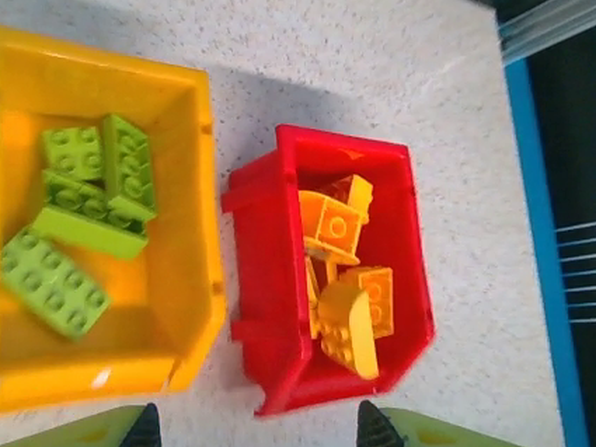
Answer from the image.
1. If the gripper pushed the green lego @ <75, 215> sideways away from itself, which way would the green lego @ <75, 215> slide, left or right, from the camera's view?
left
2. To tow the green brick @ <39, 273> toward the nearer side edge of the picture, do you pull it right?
no
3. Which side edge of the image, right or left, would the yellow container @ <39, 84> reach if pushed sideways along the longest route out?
right
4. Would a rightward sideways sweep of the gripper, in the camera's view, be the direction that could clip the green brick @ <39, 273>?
no
